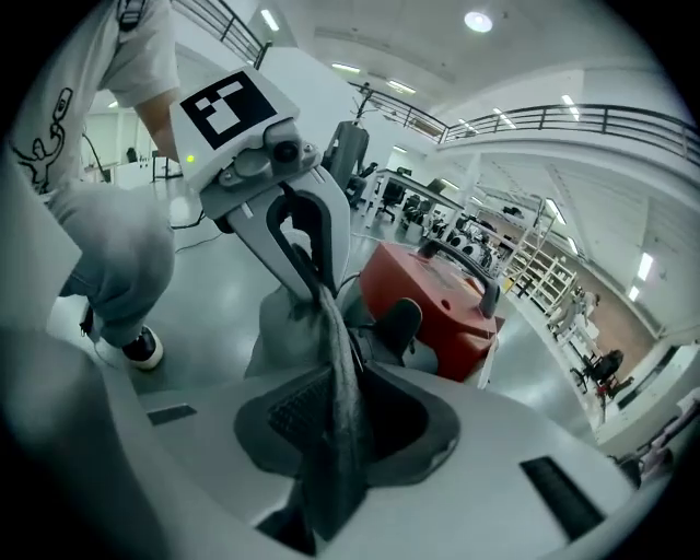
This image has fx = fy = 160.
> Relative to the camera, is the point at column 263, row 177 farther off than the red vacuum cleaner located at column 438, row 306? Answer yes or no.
no
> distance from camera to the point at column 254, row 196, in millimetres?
109mm
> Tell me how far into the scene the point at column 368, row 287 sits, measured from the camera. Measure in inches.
8.1in
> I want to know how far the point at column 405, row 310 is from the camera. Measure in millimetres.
118mm
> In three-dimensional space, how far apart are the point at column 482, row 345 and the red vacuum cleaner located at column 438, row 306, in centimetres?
7.3cm
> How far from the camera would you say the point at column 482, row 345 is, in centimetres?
13.6cm
